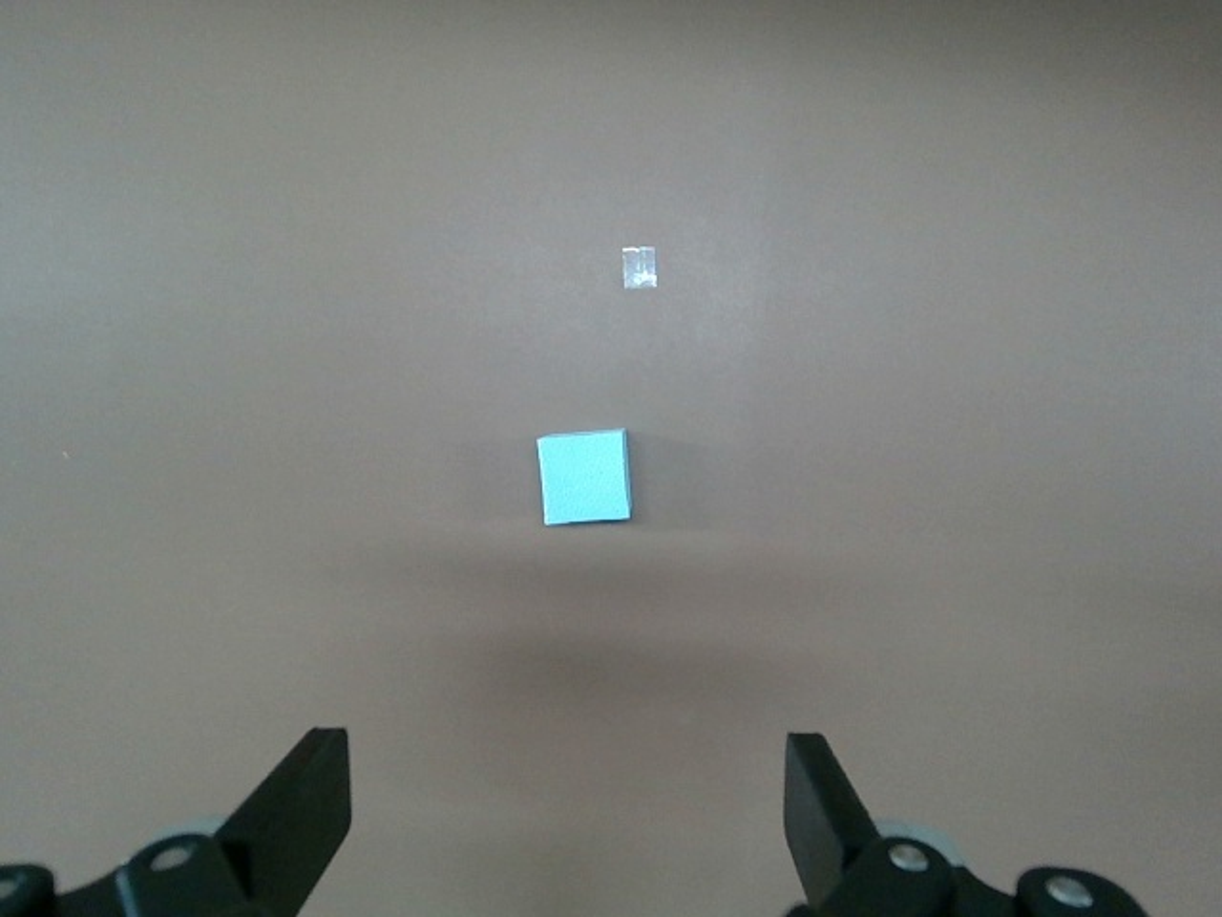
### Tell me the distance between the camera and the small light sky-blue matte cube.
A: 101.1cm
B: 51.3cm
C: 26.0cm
B

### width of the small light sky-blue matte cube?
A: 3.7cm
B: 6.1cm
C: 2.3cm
B

